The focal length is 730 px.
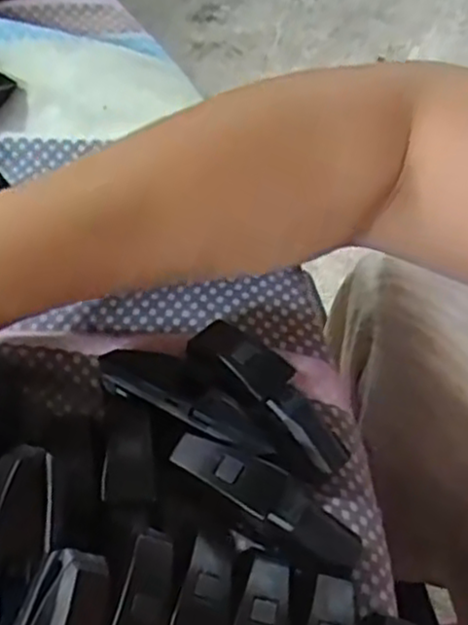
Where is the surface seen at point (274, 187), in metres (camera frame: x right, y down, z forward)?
(0.015, -0.048, 0.291)

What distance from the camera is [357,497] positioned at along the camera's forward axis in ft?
0.866

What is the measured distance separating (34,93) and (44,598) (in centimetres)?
25.0

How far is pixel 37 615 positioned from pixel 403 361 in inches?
9.48

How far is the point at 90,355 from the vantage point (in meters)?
0.278

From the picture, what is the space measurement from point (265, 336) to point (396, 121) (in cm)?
9.5

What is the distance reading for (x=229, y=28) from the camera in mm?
1714

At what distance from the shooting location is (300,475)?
0.866 feet

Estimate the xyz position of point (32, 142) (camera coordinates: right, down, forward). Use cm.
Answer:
(-9.5, -7.9, 34.5)

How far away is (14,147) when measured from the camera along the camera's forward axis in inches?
13.51

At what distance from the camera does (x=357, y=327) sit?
1.330 ft

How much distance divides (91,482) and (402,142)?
0.167 m

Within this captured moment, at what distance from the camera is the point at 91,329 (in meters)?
0.295

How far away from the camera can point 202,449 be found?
246 mm

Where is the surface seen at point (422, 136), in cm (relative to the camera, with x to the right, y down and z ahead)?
(6.9, -6.4, 27.8)

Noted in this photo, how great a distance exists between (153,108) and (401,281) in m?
0.148

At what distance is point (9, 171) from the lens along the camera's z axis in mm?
339

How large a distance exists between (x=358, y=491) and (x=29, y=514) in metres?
0.119
